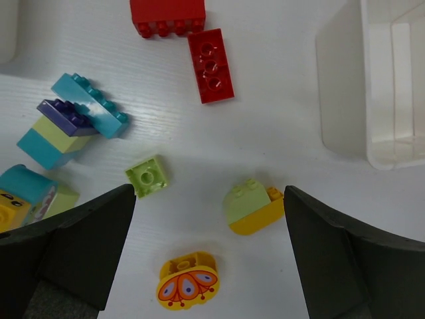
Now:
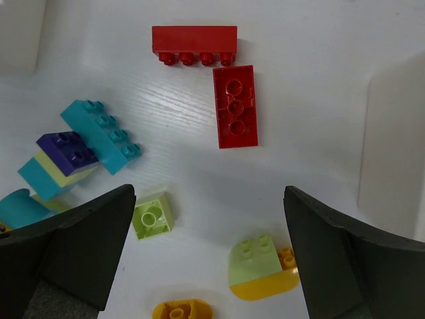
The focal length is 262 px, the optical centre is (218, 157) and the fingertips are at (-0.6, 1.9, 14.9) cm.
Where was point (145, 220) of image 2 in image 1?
[144, 179]
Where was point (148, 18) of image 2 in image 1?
out of view
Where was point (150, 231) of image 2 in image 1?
[149, 189]
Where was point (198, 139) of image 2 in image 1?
[181, 99]
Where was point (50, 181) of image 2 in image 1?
[51, 148]
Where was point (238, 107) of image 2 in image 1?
[213, 66]
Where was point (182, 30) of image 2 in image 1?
[156, 2]
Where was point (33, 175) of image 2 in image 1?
[33, 146]
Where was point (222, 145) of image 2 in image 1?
[204, 101]
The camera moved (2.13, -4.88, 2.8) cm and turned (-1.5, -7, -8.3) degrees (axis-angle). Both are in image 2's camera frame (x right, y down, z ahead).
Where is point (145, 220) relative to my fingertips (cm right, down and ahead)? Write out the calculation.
Same point in image 1: (144, 179)
Lens distortion: small
Without the rotation = (144, 179) rotated by (1.5, 7, 8.3) degrees = (176, 163)
Parallax in y = 163 − 220 = -57 px
Pixels from centre = 163 − 157 = 6 px
Depth = (focal length × move down − pixels from centre × move ahead) ÷ parallax = (262 × (-4.88) − 6 × 2.8) ÷ (-57) = (-1278.56 − 16.8) ÷ (-57) = -1295.36 ÷ (-57) = 22.7 cm
Right of the camera = (x − centre x) × depth ÷ focal length = (145 − 218) × 22.7 ÷ 262 = -6.3 cm
Down from the camera = (y − centre y) × depth ÷ focal length = (220 − 157) × 22.7 ÷ 262 = 5.5 cm
From the fingertips = (right, down, depth) − fingertips = (-6.3, 5.5, 22.7) − (-0.6, 1.9, 14.9) = (-5.7, 3.6, 7.8) cm
Would closing now pinch that exact spot? no
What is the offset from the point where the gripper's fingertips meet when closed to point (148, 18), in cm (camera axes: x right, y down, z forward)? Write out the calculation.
Same point in image 1: out of view, so can't triangulate
Depth by eye ≈ 22.1 cm
Right of the camera ≈ -6.0 cm
Down from the camera ≈ -11.9 cm
From the fingertips = (right, down, depth) − fingertips = (-6.0, -11.9, 22.1) − (-0.6, 1.9, 14.9) = (-5.4, -13.8, 7.2) cm
Would closing now pinch that exact spot? no
